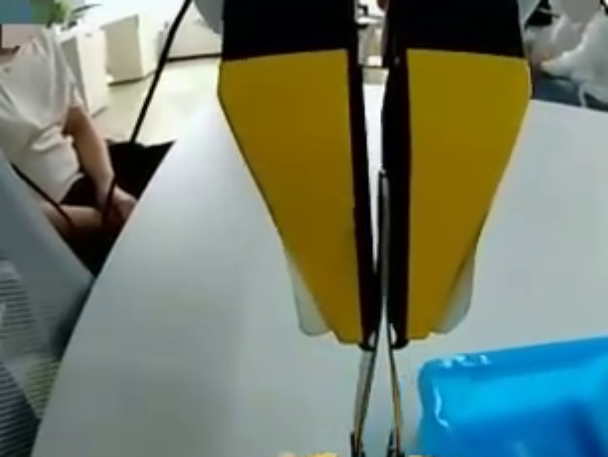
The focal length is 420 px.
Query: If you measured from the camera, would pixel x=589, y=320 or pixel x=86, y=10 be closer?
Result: Pixel x=589, y=320.
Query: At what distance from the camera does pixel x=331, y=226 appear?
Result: 0.064 m.
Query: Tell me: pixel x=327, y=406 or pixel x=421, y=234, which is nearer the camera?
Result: Pixel x=421, y=234.
